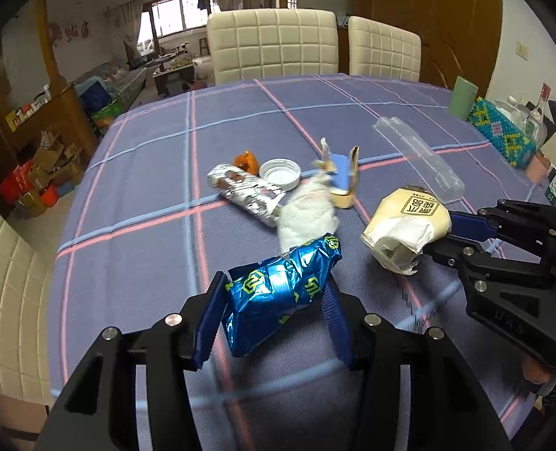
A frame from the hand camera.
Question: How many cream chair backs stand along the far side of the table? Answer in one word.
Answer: Two

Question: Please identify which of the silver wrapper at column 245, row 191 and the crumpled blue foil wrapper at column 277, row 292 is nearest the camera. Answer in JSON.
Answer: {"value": "crumpled blue foil wrapper"}

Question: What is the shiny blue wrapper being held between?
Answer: Two black gripper fingers

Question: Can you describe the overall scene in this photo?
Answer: A table with a dark plaid covering has a small group of litter-like items on it, and black robotic grippers are reaching in from the edges. Cream tufted chairs stand around the table, and a cluttered room with a window is visible behind it.

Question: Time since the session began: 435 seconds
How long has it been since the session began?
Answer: 435 seconds

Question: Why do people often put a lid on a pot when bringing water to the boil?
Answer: The lid traps heat, so the water boils sooner.

